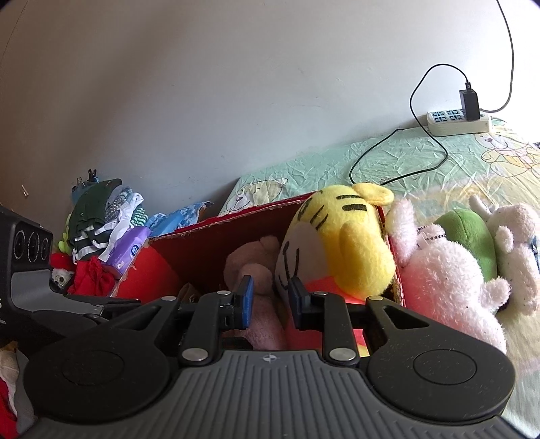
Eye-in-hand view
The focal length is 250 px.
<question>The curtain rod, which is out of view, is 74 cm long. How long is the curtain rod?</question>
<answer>The curtain rod is 74 cm long.</answer>
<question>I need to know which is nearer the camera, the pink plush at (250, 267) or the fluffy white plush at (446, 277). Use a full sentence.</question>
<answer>Of the pink plush at (250, 267) and the fluffy white plush at (446, 277), the shallower in depth is the fluffy white plush.</answer>
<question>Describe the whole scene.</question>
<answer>A black gripper reaches toward an open red box holding a yellow stuffed toy and a dull pinkish one. More soft toys, pale pink and green, lie to the right on a patterned cloth, and a power strip with a black cable sits behind them. A pile of colourful fabric and other items is at the left, against a plain pale wall.</answer>
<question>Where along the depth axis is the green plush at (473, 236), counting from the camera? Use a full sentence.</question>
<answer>The green plush at (473, 236) appears at a camera distance of 18.0 cm.</answer>
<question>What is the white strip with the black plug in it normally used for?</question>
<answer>Powering electrical devices</answer>
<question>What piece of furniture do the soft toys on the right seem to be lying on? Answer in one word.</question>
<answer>Bed</answer>
